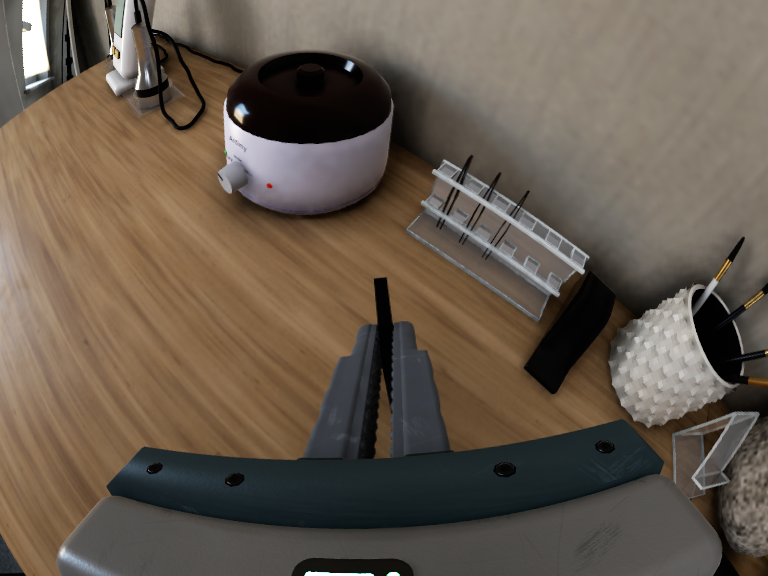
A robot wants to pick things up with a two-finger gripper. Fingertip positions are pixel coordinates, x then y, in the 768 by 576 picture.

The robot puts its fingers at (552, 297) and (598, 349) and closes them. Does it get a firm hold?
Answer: Yes

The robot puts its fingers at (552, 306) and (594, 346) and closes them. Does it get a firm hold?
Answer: Yes

